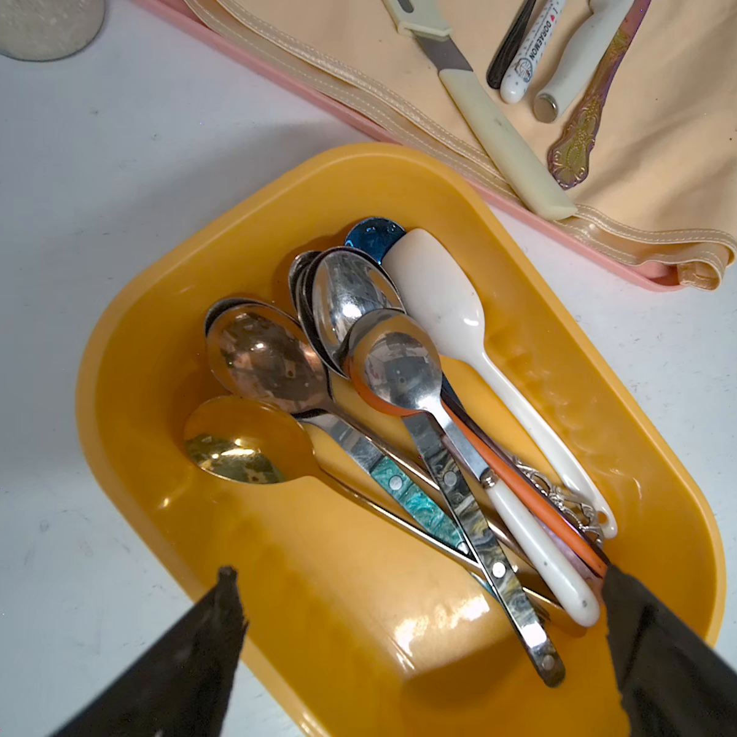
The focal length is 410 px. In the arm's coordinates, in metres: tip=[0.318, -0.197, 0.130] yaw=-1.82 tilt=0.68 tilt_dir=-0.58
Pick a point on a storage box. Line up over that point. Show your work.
Storage box: pixel (143, 358)
Spot straight below the gripper: (366, 512)
Gap right in the image ≈ -0.086 m
Gap up in the image ≈ 0.060 m
Image right, in the arm's axes = (cos(yaw), sin(yaw)) = (cos(-1.82), sin(-1.82)) = (-0.247, -0.969)
Image up, in the arm's axes = (-sin(yaw), cos(yaw)) = (0.969, -0.247)
Move = gap right * image right + gap up * image up = -0.086 * (-0.247, -0.969) + 0.060 * (0.969, -0.247) = (0.079, 0.069) m
Target = tip + move = (0.318, -0.197) + (0.079, 0.069) = (0.397, -0.128) m
Length of the move = sqrt(0.079^2 + 0.069^2) = 0.105 m
Lined up already (within 0.02 m)? 0.105 >= 0.02, so no
